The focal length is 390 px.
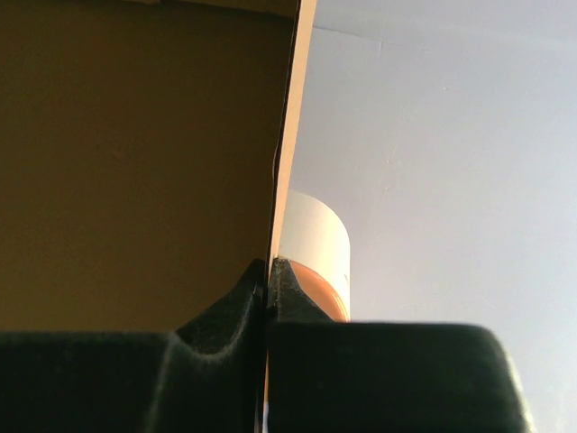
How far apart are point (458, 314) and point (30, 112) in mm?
633

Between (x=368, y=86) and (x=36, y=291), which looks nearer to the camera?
(x=36, y=291)

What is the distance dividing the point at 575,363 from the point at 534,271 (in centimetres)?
18.0

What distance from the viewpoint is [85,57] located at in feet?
0.570

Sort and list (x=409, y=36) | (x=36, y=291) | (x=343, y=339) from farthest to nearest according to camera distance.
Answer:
(x=409, y=36)
(x=36, y=291)
(x=343, y=339)

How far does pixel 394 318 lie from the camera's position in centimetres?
64.1

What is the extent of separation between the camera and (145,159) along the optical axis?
177mm

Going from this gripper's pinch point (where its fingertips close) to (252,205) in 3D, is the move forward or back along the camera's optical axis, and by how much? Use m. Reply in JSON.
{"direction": "forward", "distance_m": 0.022}

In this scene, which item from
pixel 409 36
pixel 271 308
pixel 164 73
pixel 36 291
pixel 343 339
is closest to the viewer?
pixel 343 339

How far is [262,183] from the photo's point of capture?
0.559 feet

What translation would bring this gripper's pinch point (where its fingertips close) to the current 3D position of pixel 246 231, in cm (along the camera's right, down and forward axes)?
(-1.0, -1.3, 2.3)

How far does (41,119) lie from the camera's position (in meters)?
0.178

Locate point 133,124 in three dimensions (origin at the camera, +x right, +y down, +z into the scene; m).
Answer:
(-0.070, -0.042, 0.176)

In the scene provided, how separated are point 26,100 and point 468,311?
2.105 feet

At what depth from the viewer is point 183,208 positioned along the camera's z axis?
175mm

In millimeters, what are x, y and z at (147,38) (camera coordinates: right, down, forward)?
(-62, -79, 173)

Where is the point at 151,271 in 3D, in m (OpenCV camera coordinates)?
(-0.064, 0.026, 0.182)

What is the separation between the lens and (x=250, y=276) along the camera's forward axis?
12.0 centimetres

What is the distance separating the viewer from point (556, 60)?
53.6cm

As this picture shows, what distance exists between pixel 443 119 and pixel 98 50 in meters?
0.506

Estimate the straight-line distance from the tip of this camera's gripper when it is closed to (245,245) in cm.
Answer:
2.6

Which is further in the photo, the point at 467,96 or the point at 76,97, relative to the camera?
the point at 467,96

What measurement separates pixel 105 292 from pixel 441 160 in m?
0.518

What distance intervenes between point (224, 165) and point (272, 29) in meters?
0.062

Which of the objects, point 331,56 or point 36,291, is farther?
point 331,56

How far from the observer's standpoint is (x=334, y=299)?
15.84 inches

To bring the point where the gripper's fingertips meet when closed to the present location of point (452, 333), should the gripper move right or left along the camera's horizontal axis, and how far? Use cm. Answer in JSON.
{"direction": "right", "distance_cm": 2.2}
